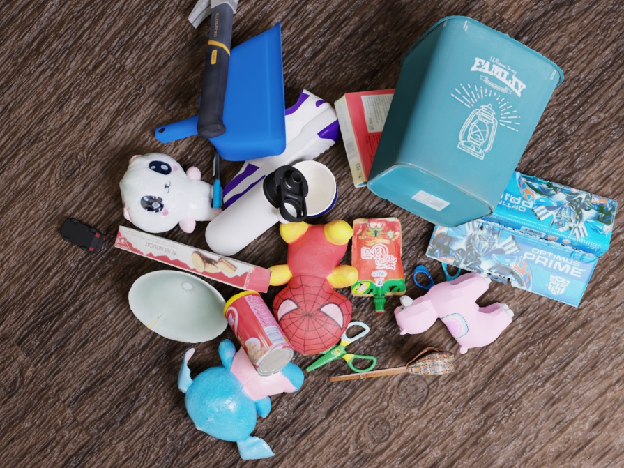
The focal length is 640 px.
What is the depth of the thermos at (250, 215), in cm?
99.2
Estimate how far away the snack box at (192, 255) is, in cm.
104.0
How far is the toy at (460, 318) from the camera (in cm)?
98.2
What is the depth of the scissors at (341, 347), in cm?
104.9
